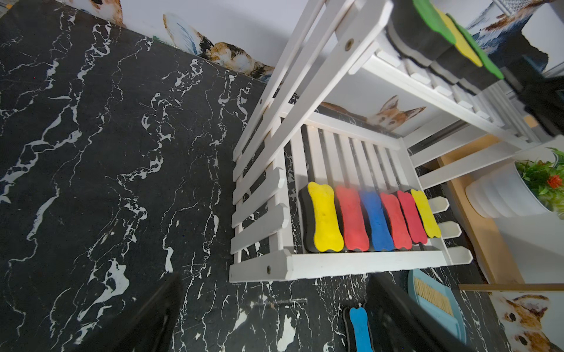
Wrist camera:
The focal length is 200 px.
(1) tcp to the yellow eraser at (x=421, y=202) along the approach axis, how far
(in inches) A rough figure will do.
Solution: 8 inches forward.
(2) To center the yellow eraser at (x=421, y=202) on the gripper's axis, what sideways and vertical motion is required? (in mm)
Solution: Shift 229 millimeters to the right and 91 millimeters down.
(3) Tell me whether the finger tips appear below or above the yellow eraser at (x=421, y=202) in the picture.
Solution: In the picture, the finger tips are below the yellow eraser at (x=421, y=202).
